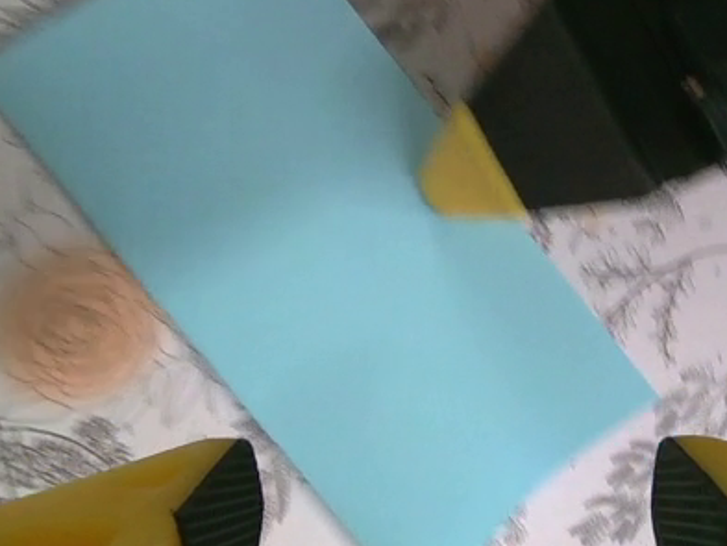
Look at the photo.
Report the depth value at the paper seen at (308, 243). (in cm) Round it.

23 centimeters or so.

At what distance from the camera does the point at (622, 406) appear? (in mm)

About 253 millimeters from the camera.

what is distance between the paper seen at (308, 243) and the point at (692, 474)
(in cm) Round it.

Somewhere around 16 centimeters.

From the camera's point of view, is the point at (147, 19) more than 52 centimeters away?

no

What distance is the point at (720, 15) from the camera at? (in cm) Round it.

Around 14 centimeters.

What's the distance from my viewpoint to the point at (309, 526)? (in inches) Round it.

Looks like 9 inches.

